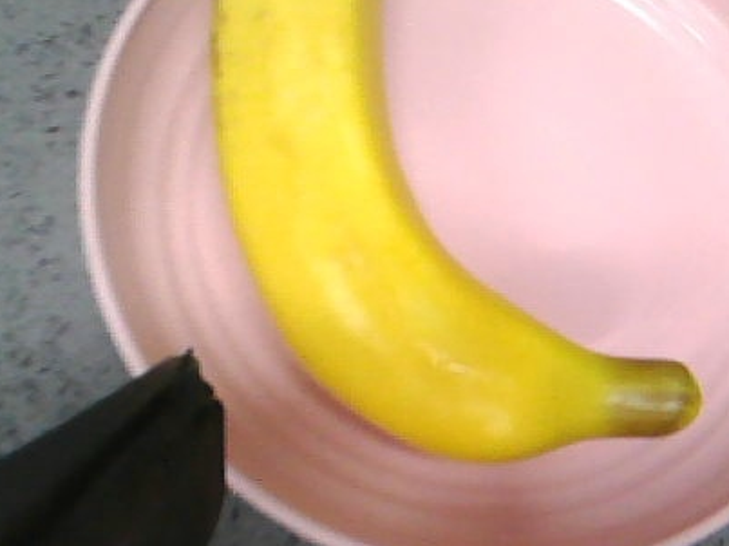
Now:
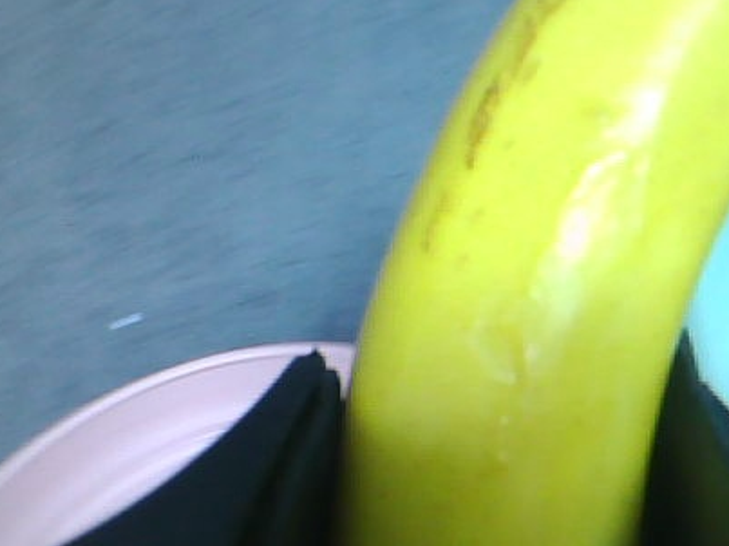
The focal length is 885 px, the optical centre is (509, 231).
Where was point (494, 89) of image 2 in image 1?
moved
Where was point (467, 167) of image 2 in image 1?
moved
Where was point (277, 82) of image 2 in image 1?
out of view
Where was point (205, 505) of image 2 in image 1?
on the gripper
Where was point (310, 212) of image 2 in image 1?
out of view
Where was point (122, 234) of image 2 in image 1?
out of view
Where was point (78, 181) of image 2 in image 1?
out of view
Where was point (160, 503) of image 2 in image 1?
on the gripper
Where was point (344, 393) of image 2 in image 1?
on the gripper
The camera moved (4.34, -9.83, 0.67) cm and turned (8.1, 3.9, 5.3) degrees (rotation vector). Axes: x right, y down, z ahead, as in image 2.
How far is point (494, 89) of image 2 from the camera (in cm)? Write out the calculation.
Same point in image 1: it moved, so can't triangulate
Depth by eye ≈ 10.2 cm
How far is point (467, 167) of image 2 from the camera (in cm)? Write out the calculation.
Same point in image 1: it moved, so can't triangulate
Depth by eye ≈ 10.0 cm
